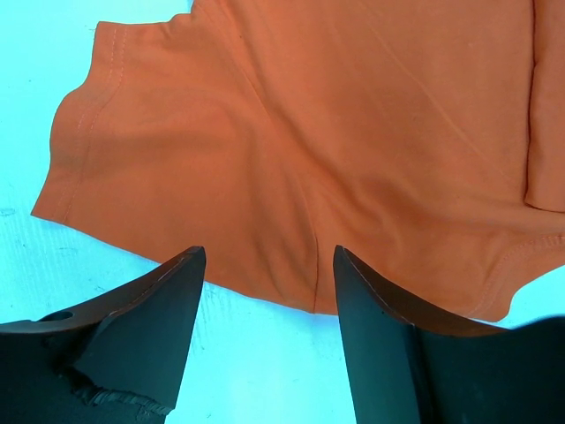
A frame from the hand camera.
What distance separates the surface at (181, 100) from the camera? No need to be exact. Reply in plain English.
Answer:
The estimated depth of the surface at (181, 100) from the camera is 9 inches.
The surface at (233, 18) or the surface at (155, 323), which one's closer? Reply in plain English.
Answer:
From the camera's viewpoint, the closer of the surface at (155, 323) and the surface at (233, 18) is the surface at (155, 323).
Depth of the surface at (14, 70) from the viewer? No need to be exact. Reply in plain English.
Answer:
Seen from the camera, the surface at (14, 70) lies at a depth of 9 inches.
